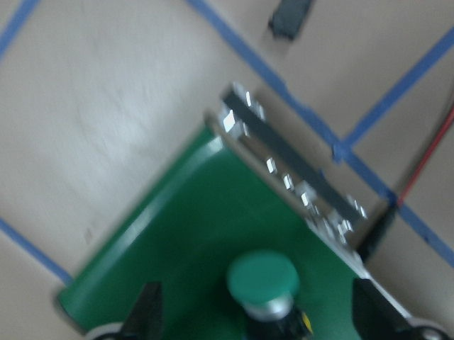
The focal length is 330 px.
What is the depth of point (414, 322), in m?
0.291
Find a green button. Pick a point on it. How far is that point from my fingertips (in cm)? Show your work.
Where the fingertips would meet: at (254, 289), depth ~ 16.0 cm
Green button: at (262, 275), depth ~ 20.7 cm
Ahead = object depth - fingertip depth = 20.7 - 16.0 = 4.7 cm
Right of the fingertips ~ 0.9 cm
Down from the fingertips ~ 0.9 cm
Distance = sqrt(ahead**2 + right**2 + down**2) = sqrt(4.7**2 + 0.9**2 + 0.9**2) = 4.9 cm
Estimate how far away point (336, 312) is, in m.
0.217
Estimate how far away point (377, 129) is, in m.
0.261
